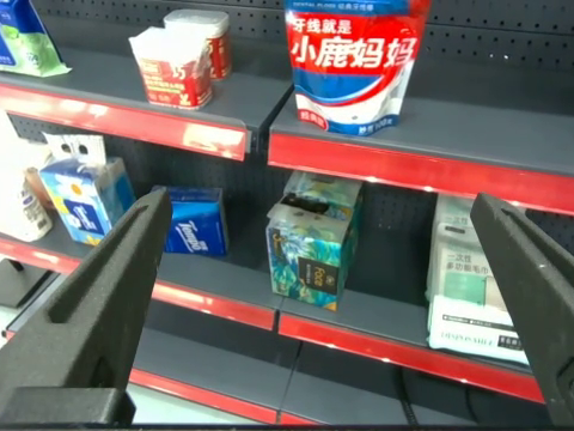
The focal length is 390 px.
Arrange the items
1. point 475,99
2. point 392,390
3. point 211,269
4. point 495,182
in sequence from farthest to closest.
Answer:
point 392,390 > point 211,269 > point 475,99 > point 495,182

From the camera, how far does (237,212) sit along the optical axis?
3.064 feet

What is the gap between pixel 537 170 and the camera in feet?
1.348

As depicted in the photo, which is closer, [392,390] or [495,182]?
[495,182]

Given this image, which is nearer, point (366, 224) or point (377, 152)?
point (377, 152)

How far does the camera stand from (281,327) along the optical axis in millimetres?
721

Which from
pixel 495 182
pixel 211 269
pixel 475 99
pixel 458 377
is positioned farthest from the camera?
pixel 211 269

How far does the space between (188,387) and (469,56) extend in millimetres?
910

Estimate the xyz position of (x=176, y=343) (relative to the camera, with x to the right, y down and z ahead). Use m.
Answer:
(-0.290, 0.335, 1.025)

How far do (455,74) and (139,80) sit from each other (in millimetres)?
464

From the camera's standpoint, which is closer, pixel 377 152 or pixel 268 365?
pixel 377 152

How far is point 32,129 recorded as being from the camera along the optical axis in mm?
1012

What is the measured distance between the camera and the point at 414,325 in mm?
701

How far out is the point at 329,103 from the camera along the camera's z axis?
449mm

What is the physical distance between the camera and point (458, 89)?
554 millimetres

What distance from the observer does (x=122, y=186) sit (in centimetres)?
78.3

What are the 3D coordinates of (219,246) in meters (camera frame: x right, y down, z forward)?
(-0.137, 0.063, 0.801)

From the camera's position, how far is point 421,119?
1.615 ft

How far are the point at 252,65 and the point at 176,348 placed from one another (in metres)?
0.744

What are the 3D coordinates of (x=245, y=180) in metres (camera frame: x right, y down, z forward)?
(-0.095, -0.081, 0.910)

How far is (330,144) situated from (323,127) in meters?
0.029

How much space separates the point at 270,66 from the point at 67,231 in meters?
0.582

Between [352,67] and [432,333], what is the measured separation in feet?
1.531
